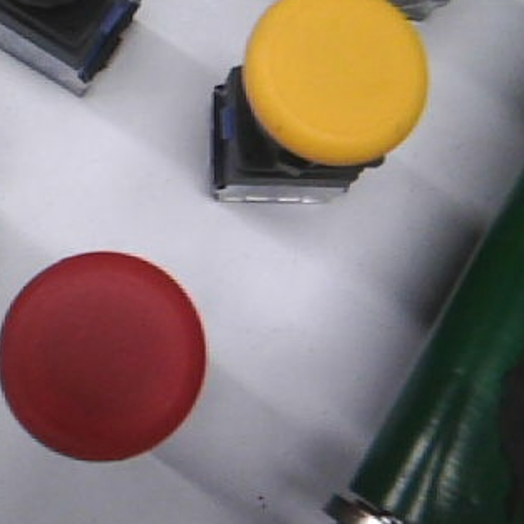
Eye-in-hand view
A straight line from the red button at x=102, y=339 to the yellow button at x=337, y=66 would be 7.1 cm long.
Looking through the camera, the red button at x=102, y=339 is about 15.0 cm away.
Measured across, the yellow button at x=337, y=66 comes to 3.8 cm.
